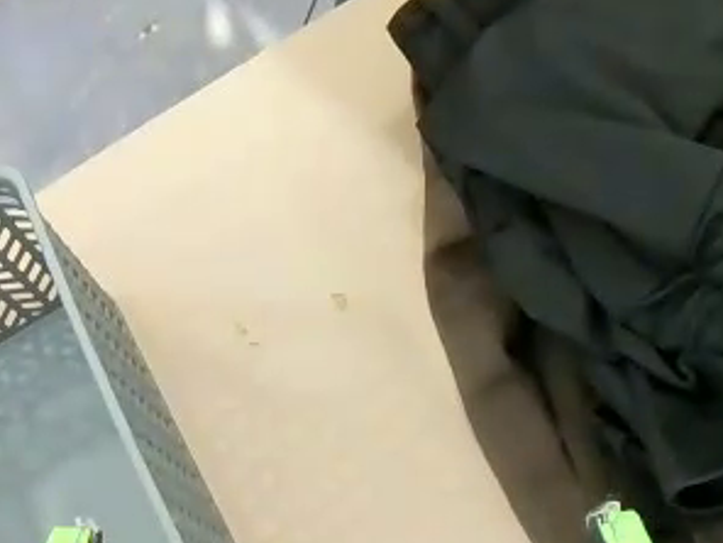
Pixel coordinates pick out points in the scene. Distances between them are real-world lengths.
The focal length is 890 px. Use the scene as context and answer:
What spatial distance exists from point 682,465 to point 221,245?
303 mm

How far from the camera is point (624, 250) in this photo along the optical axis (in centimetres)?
35.1

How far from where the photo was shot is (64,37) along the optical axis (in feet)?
6.105

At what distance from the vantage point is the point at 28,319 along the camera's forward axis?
513mm

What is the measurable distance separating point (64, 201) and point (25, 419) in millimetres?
150

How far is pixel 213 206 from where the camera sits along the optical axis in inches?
21.03

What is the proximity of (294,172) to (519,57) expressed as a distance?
0.192m

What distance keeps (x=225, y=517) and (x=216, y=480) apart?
0.83 inches

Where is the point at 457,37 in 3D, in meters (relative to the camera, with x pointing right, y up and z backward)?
(0.048, 0.115, -0.425)

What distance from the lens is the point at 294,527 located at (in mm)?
443

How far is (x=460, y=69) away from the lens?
16.13 inches

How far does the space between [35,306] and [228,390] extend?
133 mm

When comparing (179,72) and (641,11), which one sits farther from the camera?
(179,72)

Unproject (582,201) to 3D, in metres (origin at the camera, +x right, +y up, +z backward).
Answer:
(0.089, 0.028, -0.347)

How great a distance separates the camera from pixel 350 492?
44.6cm

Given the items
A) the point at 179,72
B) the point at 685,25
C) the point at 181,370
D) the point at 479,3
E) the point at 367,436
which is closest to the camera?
the point at 685,25

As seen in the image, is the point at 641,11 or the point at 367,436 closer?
the point at 641,11

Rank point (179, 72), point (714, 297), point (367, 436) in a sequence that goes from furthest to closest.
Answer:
point (179, 72) → point (367, 436) → point (714, 297)

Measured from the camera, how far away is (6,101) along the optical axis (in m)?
1.814

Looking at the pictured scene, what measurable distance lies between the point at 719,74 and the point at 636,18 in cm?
4.5

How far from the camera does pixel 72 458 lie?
47.3 centimetres

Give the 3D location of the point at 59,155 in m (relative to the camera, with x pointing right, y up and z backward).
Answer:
(-0.612, 0.235, -1.714)

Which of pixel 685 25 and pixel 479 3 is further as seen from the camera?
pixel 479 3
